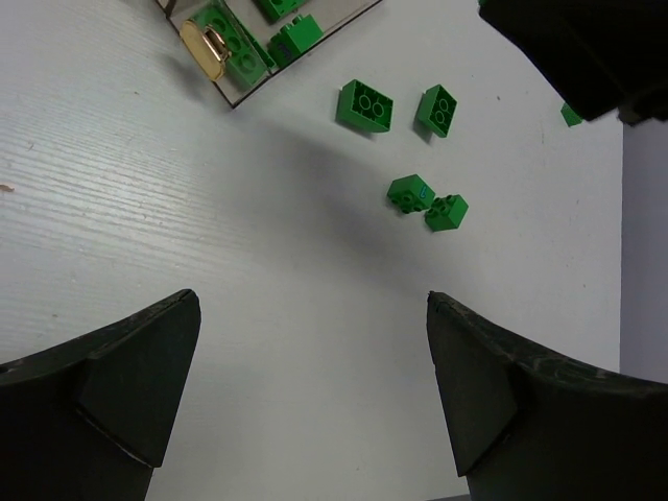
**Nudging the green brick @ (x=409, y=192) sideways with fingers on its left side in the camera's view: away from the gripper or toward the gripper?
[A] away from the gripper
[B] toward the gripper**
A

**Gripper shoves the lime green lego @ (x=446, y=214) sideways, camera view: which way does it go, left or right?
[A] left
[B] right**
B

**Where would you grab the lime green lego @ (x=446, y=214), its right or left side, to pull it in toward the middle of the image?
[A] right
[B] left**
B

